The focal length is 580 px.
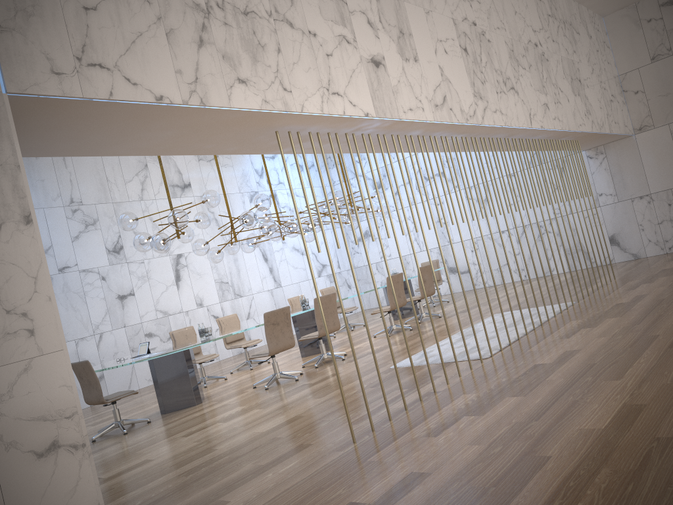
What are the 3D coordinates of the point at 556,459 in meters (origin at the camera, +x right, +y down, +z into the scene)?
(1.21, 1.13, 3.19)

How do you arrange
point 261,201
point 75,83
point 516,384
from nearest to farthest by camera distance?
point 75,83, point 516,384, point 261,201

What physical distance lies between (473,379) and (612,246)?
8.47m

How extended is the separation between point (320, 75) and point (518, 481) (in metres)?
3.20

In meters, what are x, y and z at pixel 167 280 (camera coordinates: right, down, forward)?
(-3.58, 0.59, 12.38)

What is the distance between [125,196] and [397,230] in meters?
7.18

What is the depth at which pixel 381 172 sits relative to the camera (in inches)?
629

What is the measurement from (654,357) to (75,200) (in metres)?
10.2

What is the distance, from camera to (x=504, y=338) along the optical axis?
22.9 ft

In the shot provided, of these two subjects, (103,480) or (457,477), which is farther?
(103,480)

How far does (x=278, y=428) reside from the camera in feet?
17.9

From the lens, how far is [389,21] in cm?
555

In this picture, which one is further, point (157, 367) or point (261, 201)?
point (261, 201)

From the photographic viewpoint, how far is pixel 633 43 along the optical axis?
11670 mm

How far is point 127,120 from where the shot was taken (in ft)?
11.7

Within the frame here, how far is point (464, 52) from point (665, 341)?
371 cm

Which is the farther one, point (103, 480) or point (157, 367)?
point (157, 367)

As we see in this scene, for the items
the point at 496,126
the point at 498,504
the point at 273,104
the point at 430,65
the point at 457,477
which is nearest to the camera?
the point at 498,504

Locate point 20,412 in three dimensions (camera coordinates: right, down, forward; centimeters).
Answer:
(-137, 69, 253)

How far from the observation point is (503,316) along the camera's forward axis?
660 cm

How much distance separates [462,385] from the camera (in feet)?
17.5

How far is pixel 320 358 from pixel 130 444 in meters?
3.06

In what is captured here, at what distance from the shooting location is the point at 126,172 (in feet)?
40.0
